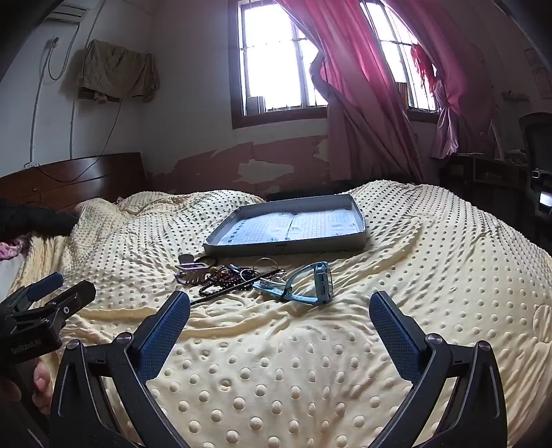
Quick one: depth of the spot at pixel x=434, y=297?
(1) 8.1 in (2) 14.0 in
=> (1)
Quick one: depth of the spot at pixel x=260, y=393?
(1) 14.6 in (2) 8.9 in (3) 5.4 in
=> (3)
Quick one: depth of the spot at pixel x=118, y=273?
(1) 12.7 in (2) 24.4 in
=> (1)
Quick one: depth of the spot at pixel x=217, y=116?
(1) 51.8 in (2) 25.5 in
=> (1)
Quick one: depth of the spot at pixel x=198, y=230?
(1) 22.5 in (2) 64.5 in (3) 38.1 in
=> (1)
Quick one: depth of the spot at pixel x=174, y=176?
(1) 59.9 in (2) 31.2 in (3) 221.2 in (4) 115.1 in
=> (1)
